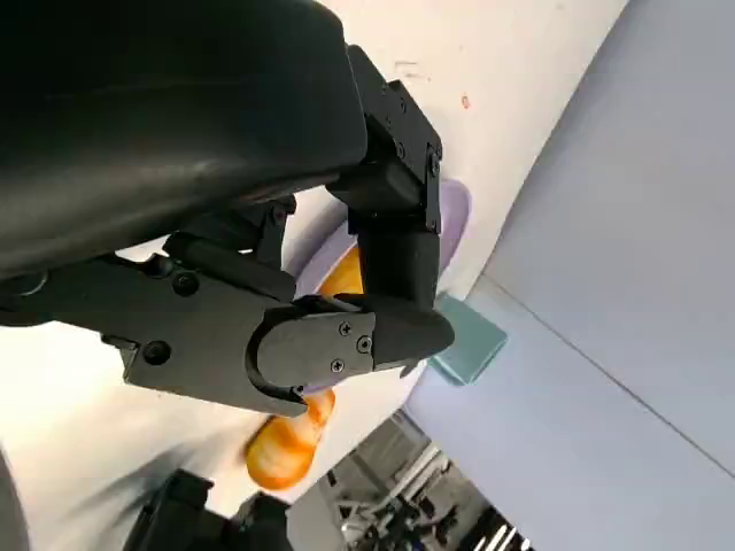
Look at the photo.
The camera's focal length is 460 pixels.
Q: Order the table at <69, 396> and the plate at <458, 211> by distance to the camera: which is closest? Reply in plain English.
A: When the table at <69, 396> and the plate at <458, 211> are compared by distance to the camera, the closer is the table.
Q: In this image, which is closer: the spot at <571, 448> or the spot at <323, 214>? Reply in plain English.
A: Of the two, the spot at <571, 448> and the spot at <323, 214>, the one nearest the camera is the spot at <323, 214>.
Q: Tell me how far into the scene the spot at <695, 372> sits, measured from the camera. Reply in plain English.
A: The depth at the spot at <695, 372> is 49.2 cm.
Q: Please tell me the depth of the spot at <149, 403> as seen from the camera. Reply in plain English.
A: The picture puts the spot at <149, 403> at a depth of 26.0 cm.
